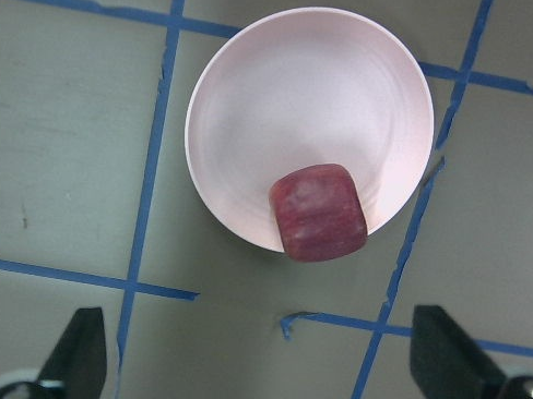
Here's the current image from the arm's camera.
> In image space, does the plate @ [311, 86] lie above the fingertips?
Yes.
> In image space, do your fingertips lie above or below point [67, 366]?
In the photo, the fingertips are above point [67, 366].
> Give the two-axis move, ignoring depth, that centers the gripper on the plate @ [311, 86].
Correction is 5.7 centimetres right and 7.3 centimetres up.
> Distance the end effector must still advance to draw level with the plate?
27.9 centimetres in the pointing direction.
